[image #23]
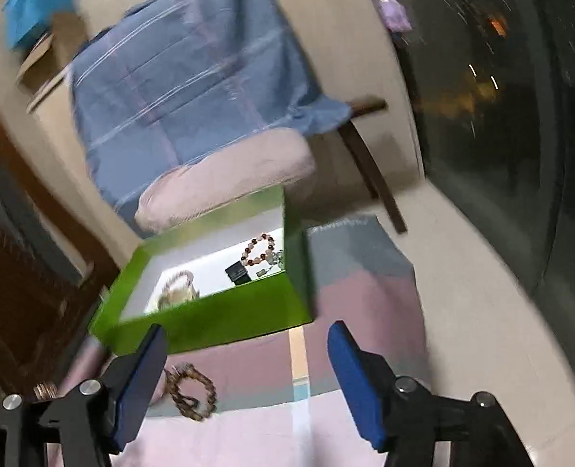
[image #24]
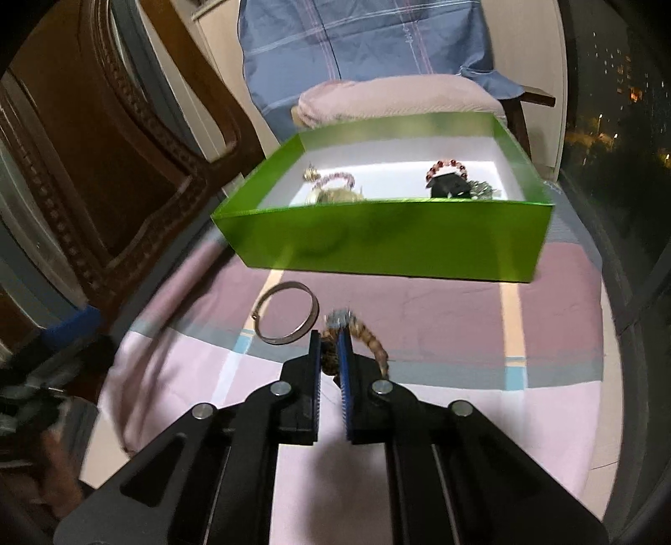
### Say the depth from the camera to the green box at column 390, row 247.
17.8 centimeters

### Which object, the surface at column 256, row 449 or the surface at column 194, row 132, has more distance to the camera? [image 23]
the surface at column 194, row 132

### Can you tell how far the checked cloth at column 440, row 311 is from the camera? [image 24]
16.9 centimeters

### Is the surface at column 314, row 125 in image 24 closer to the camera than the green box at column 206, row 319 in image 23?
no

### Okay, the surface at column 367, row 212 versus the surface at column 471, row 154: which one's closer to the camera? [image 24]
the surface at column 367, row 212

